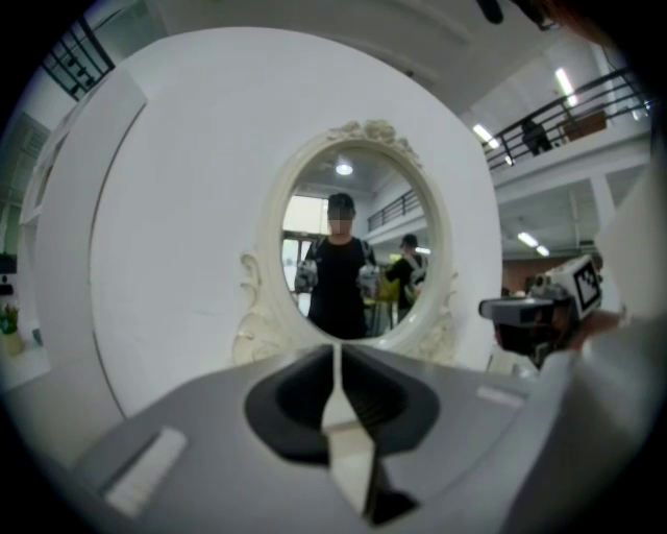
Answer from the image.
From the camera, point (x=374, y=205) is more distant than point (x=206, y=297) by 114 mm.
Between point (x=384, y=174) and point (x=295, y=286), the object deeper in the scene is point (x=384, y=174).
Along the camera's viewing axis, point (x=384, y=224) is 443 mm out.
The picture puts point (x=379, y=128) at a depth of 359 mm.
